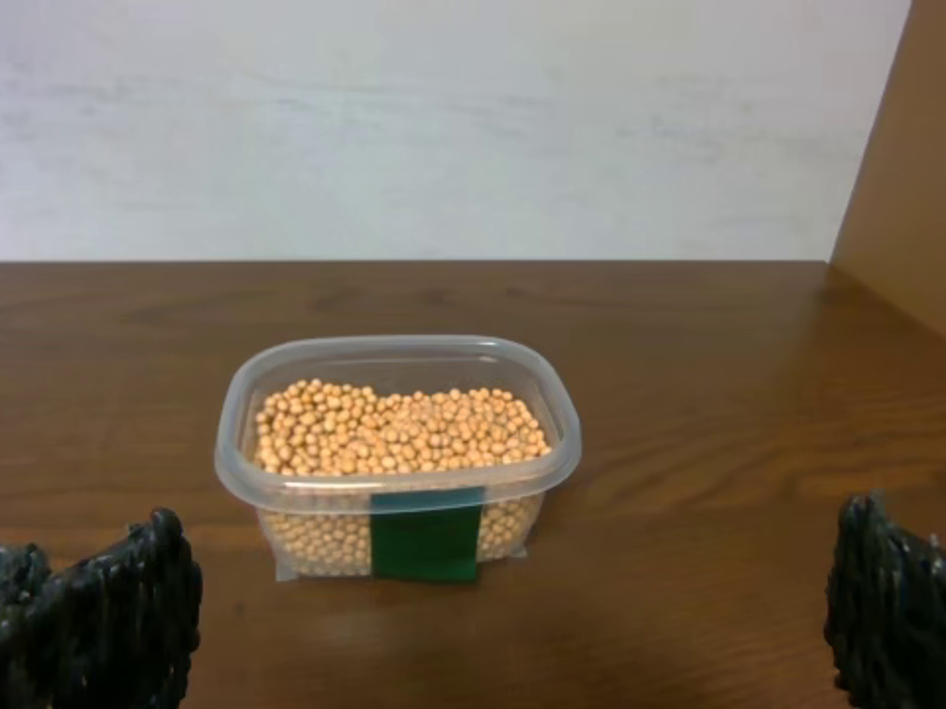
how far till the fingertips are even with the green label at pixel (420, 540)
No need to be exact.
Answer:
Approximately 14 centimetres
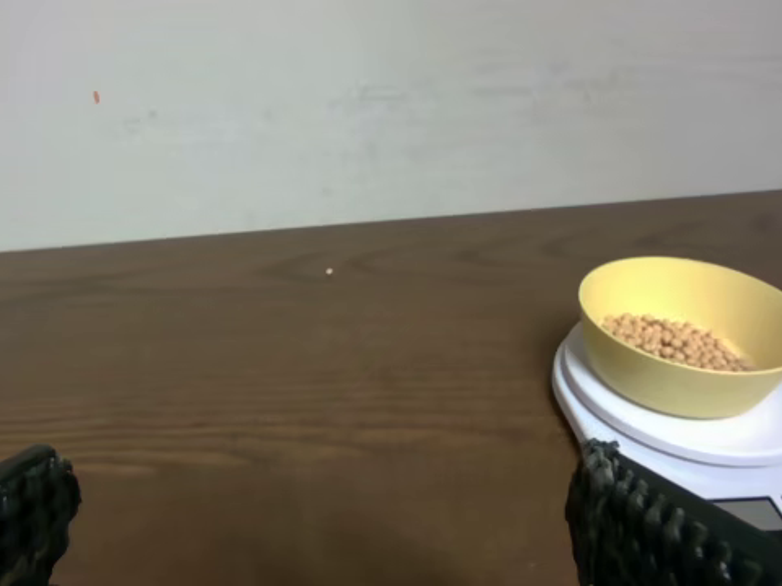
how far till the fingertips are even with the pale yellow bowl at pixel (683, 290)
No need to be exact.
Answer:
Approximately 25 centimetres
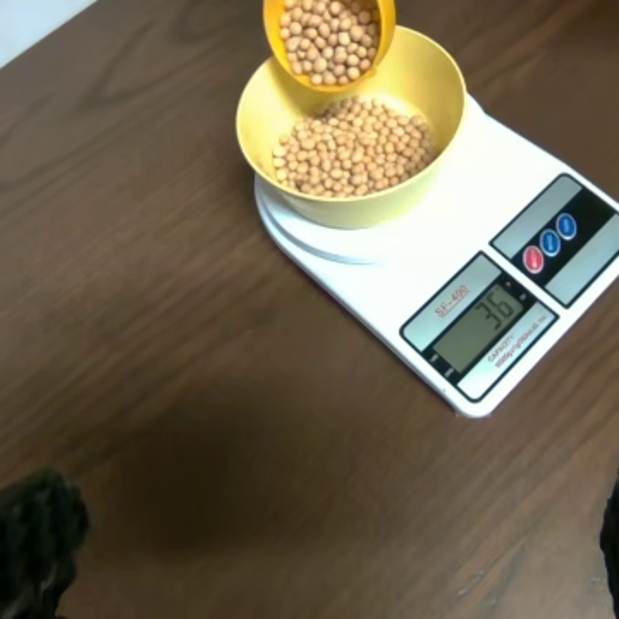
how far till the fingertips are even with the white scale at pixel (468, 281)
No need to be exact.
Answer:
Approximately 21 centimetres
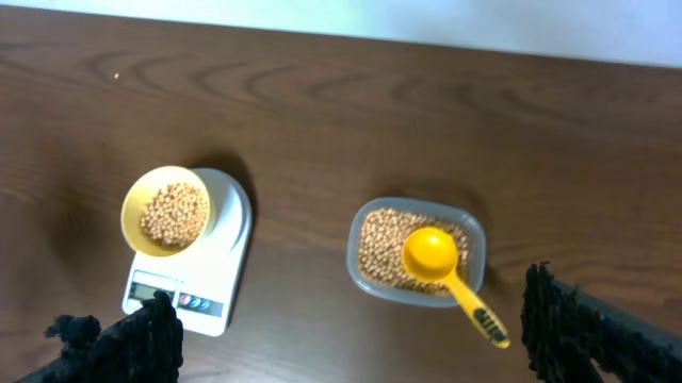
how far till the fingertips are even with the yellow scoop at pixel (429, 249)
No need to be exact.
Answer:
Approximately 29 centimetres
